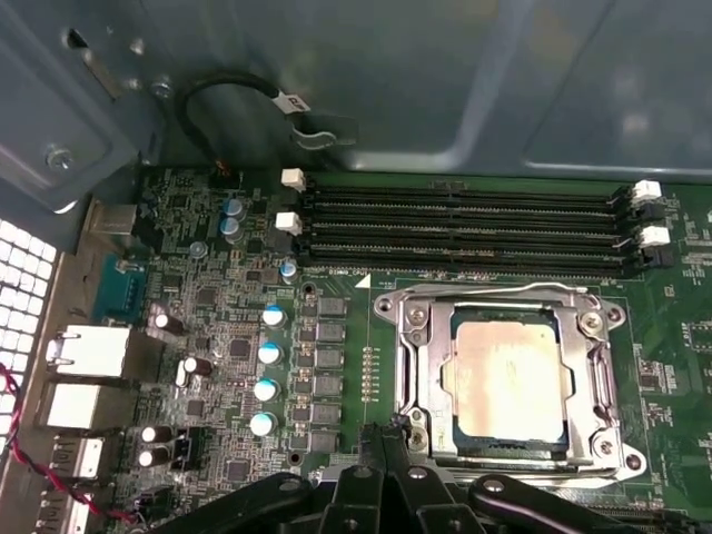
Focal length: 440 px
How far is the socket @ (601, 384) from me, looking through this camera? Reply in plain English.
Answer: Looking through the camera, the socket @ (601, 384) is about 16.9 cm away.
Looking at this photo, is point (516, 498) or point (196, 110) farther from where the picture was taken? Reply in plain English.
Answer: Checking point (516, 498) against point (196, 110), the farther from the camera turns out to be point (196, 110).
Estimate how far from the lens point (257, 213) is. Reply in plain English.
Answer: Seen from the camera, point (257, 213) lies at a depth of 20.0 cm.
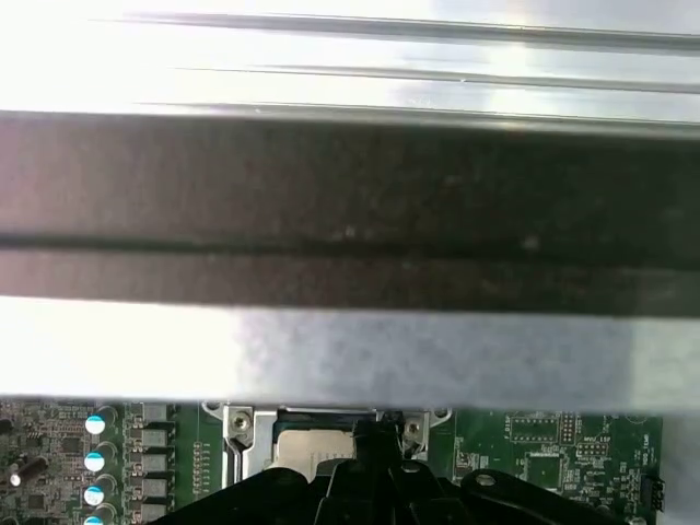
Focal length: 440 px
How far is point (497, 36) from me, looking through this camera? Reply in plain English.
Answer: Looking through the camera, point (497, 36) is about 19.3 cm away.
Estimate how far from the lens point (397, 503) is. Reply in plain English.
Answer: Seen from the camera, point (397, 503) lies at a depth of 10.1 cm.
